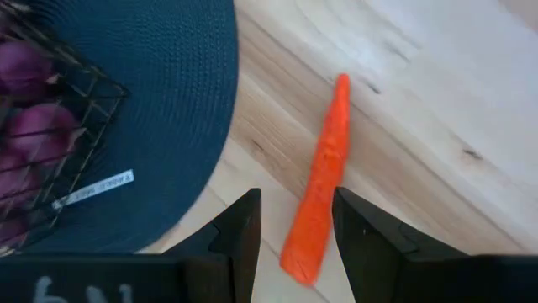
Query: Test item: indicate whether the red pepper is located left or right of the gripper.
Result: right
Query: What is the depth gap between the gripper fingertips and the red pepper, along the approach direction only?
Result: 2.5 inches
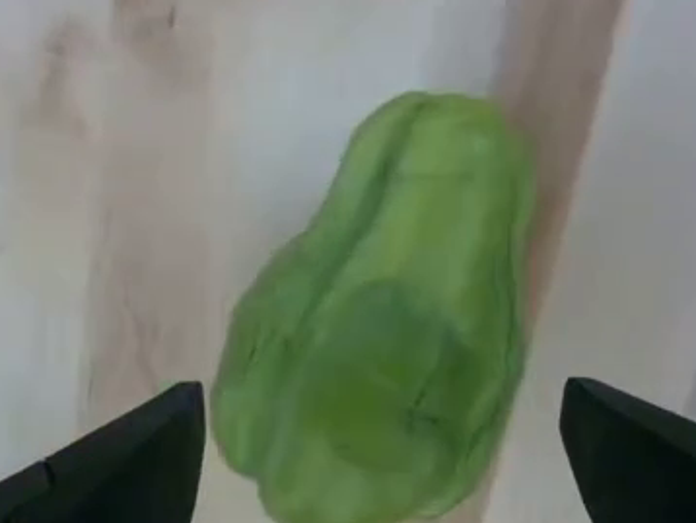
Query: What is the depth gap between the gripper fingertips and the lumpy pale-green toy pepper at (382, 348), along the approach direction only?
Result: 0.6 inches
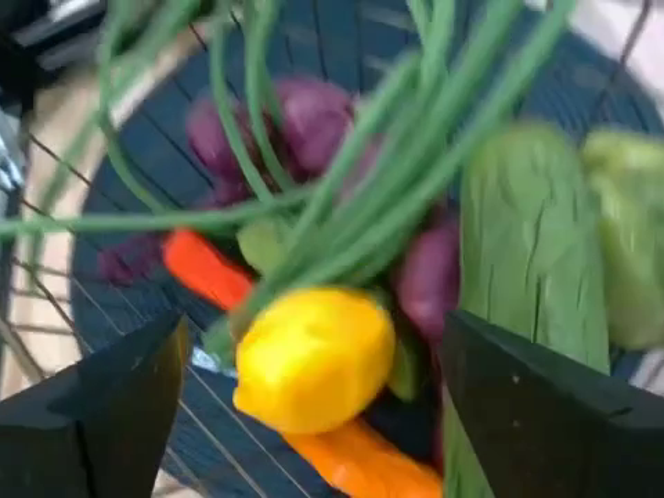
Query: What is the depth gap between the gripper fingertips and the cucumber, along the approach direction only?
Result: 0.6 inches
